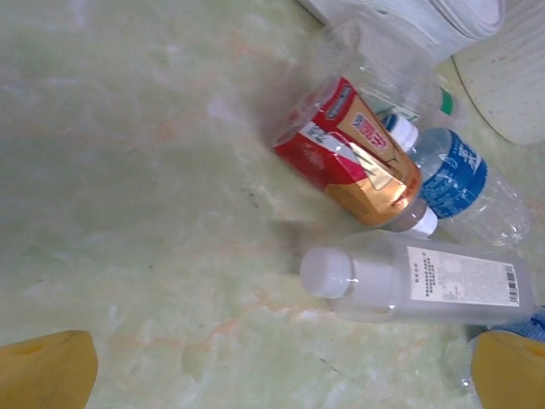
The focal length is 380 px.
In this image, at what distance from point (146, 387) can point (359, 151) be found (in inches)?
6.97

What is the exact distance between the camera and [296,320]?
0.25 meters

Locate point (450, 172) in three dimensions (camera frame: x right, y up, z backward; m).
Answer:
(0.133, 0.024, -0.281)

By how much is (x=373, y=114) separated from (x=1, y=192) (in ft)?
0.69

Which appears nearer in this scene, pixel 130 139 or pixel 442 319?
pixel 130 139

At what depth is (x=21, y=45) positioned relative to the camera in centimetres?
19.9

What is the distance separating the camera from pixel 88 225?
0.20 meters

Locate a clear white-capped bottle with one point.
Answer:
(424, 281)

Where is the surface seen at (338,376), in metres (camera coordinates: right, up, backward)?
(0.044, -0.116, -0.253)

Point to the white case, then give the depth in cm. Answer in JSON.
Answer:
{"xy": [424, 1], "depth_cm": 28.0}

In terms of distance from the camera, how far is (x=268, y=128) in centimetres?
27.2

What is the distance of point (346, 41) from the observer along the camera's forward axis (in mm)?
267

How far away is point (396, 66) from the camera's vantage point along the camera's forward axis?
0.892ft

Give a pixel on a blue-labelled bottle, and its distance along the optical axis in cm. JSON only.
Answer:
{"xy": [453, 174], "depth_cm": 28.2}

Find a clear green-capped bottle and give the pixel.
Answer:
(386,63)

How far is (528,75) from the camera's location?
387mm

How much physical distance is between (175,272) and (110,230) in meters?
0.04

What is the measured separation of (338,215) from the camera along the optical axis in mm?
288

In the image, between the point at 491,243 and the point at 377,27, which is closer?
the point at 377,27

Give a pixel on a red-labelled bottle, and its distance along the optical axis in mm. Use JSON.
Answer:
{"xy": [347, 156], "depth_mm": 234}

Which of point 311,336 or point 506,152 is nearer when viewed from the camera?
point 311,336

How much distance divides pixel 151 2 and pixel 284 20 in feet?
0.35
